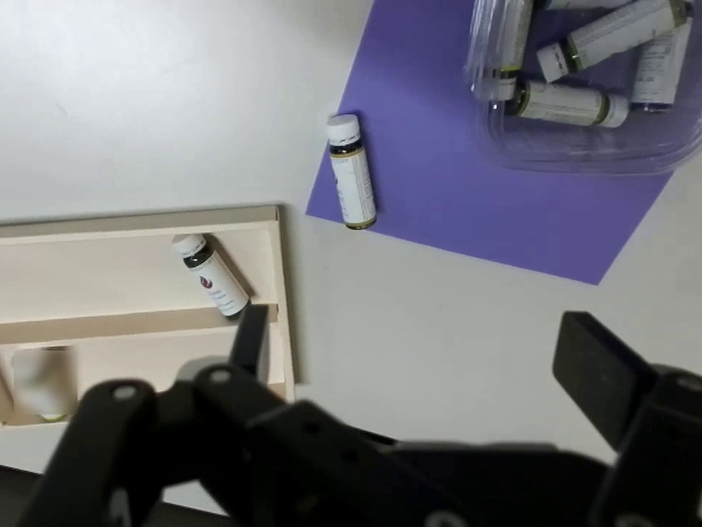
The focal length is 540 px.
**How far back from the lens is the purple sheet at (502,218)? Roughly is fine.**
approx. 17 in

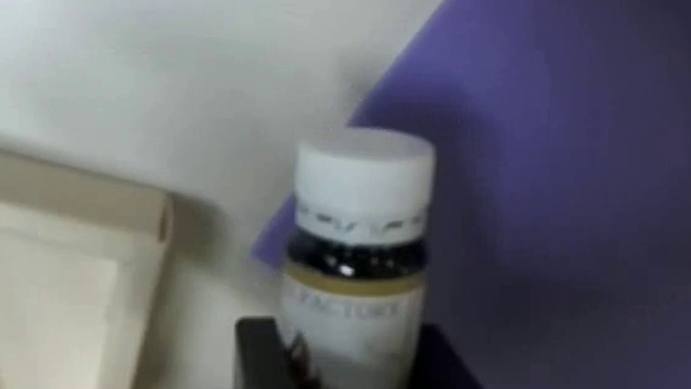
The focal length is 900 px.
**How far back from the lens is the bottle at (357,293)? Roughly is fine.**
approx. 6 in

